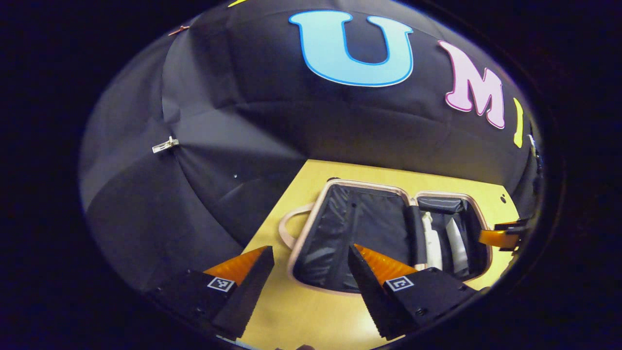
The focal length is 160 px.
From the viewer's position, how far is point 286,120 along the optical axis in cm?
46.5

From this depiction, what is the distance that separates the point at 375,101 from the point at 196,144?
0.540 metres

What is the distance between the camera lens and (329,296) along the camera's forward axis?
211 millimetres

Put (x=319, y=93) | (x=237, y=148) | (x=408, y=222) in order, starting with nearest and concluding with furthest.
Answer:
(x=408, y=222), (x=319, y=93), (x=237, y=148)

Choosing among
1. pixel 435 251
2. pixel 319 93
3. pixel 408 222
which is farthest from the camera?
pixel 319 93

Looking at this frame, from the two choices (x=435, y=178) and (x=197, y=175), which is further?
(x=435, y=178)

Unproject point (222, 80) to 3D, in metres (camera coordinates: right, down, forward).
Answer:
(-0.278, -0.335, 0.322)

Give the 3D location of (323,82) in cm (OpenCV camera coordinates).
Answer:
(2.3, -27.9, 33.6)

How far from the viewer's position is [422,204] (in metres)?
0.353

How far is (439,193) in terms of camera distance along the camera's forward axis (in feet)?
1.116

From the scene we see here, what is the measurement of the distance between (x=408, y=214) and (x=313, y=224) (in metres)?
0.221

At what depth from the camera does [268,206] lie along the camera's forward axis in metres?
0.611

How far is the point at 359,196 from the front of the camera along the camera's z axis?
1.291 ft

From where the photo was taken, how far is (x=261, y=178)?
23.23 inches

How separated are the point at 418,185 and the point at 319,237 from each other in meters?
0.433

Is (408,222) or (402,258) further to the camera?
(408,222)

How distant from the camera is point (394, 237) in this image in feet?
0.908

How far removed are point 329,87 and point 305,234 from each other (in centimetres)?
39.8

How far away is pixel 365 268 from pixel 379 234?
22.7 cm

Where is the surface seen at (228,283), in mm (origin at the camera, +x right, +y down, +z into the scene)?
(-51, 71, 62)

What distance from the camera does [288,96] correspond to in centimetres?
39.0

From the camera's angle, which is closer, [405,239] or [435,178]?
[405,239]

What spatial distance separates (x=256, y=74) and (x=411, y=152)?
21.89 inches
